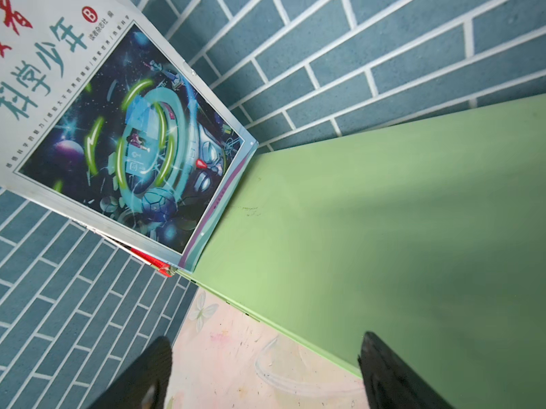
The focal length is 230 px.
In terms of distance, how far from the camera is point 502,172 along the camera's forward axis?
6.10 inches

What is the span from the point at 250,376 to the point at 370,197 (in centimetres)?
43.6

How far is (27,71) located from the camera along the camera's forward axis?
0.631 ft

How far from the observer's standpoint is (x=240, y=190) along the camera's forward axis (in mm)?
335

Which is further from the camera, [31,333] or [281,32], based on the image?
[31,333]

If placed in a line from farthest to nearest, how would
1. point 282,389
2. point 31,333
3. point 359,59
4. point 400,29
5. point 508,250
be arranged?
point 31,333 > point 282,389 > point 359,59 > point 400,29 > point 508,250

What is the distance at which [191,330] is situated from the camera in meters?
0.626

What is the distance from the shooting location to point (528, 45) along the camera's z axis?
241 mm

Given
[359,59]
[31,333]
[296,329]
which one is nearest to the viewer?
[296,329]

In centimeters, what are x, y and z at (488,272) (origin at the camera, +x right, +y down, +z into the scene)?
(11.2, 3.3, 12.5)

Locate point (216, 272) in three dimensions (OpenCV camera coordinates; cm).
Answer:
(-6.3, 7.2, 25.2)

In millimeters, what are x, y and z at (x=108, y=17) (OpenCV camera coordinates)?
(-165, -174, 229)

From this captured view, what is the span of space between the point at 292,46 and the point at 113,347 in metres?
0.739

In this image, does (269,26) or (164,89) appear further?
(269,26)

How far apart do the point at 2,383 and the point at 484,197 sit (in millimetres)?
790

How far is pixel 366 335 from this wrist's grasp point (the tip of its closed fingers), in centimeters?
4.3

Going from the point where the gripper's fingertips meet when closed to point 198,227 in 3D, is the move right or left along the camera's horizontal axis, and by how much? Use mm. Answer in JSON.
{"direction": "left", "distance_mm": 93}

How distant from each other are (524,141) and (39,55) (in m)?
0.380

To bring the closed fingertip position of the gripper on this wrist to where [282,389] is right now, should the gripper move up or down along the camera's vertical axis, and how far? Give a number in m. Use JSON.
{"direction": "down", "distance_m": 0.260}

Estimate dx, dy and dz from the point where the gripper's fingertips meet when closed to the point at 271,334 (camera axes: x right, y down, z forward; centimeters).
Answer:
(0.1, 20.8, 39.3)

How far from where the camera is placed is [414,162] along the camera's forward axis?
7.82 inches

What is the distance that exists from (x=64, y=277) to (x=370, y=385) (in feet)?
2.236

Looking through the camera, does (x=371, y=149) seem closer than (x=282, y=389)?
Yes

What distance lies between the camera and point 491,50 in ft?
0.824

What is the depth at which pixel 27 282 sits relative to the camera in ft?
1.508

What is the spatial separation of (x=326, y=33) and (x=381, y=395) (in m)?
0.322

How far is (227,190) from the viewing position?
319mm
